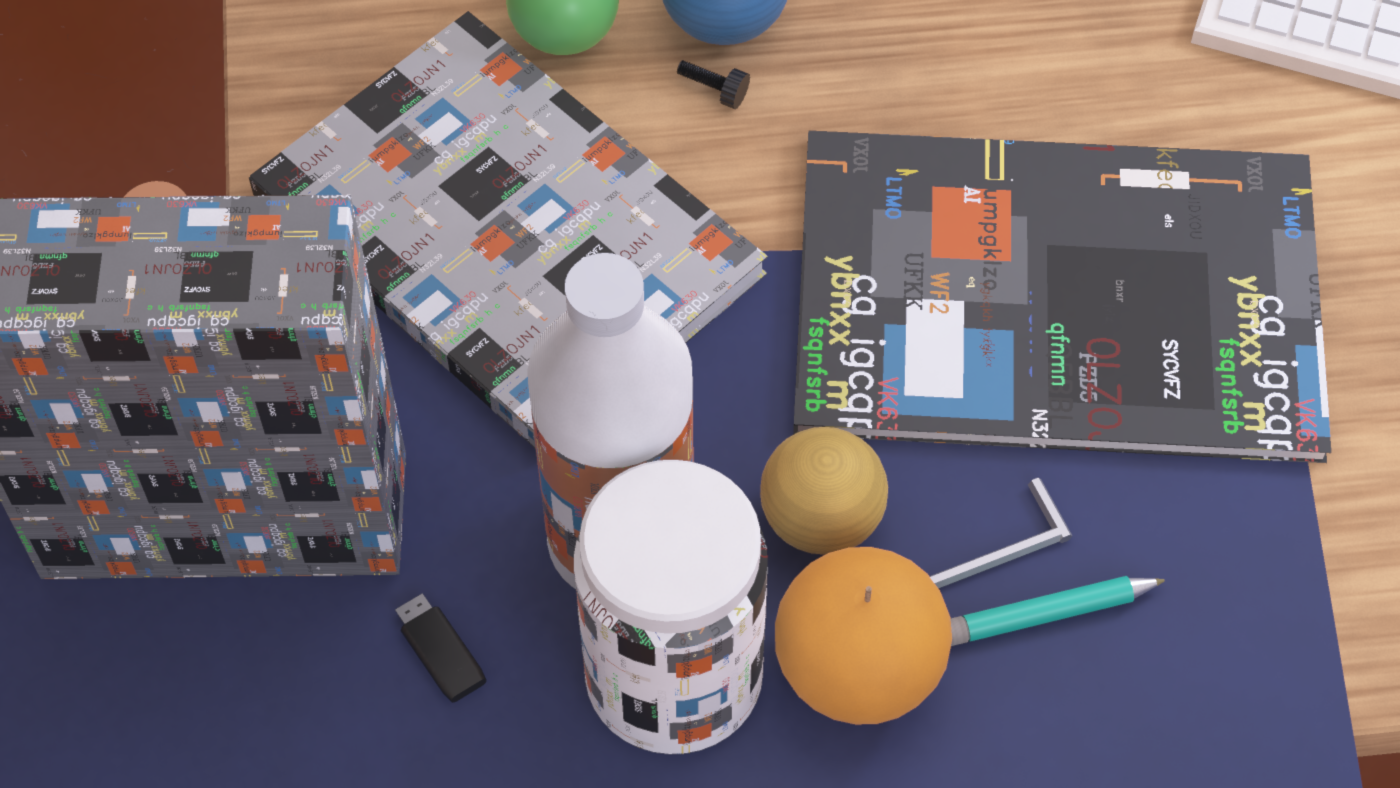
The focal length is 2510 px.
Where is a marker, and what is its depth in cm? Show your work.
Position in the image: (1049, 608)
Opposite edges: (952, 632), (1164, 580)
Span in pixels = sqrt((1164 - 952)**2 + (632 - 580)**2) = 218 px
True span ~ 9.9 cm
Depth = focal length * true span / span in pixels = 2510 * 9.9 / 218 = 114.0 cm
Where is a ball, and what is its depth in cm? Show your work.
Position in the image: (824, 490)
Opposite edges: (807, 429), (839, 549)
Span in pixels = sqrt((839 - 807)**2 + (549 - 429)**2) = 124 px
True span ~ 5.4 cm
Depth = focal length * true span / span in pixels = 2510 * 5.4 / 124 = 109.3 cm
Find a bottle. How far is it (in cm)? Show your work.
Position in the image: (604, 395)
Opposite edges: (533, 427), (692, 408)
Span in pixels = sqrt((692 - 533)**2 + (427 - 408)**2) = 160 px
True span ~ 6.5 cm
Depth = focal length * true span / span in pixels = 2510 * 6.5 / 160 = 102.0 cm
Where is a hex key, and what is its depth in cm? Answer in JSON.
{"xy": [1016, 548], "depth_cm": 112.6}
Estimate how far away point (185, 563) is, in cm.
111.4
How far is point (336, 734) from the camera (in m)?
1.088
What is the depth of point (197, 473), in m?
1.043
